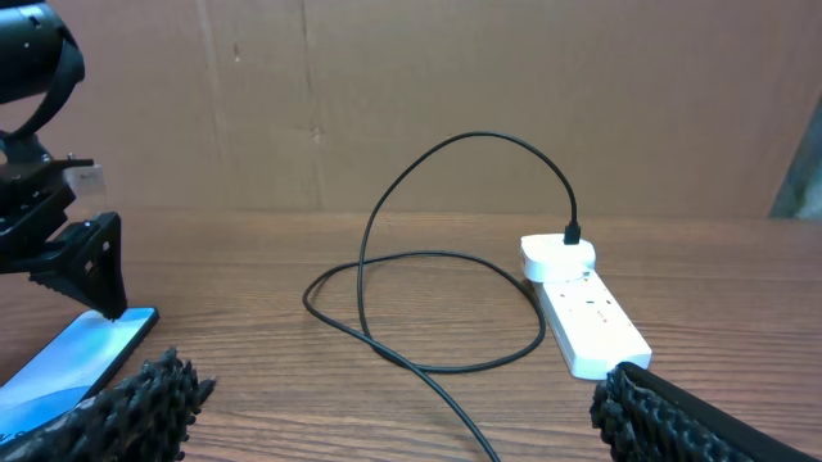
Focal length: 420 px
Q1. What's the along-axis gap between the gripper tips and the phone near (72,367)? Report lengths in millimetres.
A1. 190 mm.

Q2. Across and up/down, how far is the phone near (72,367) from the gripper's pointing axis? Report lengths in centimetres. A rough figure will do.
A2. 28 cm to the left; 18 cm down.

